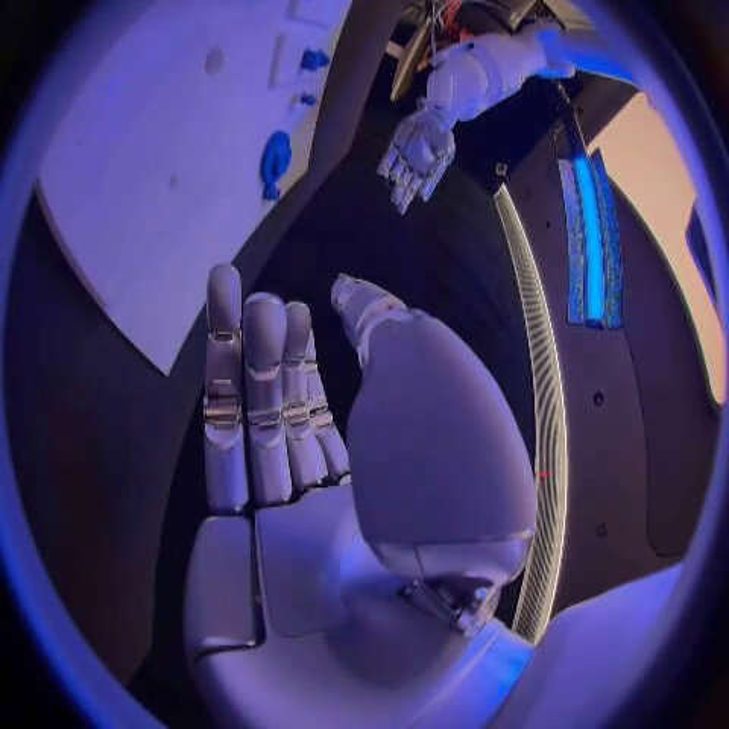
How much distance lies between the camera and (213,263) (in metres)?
0.201
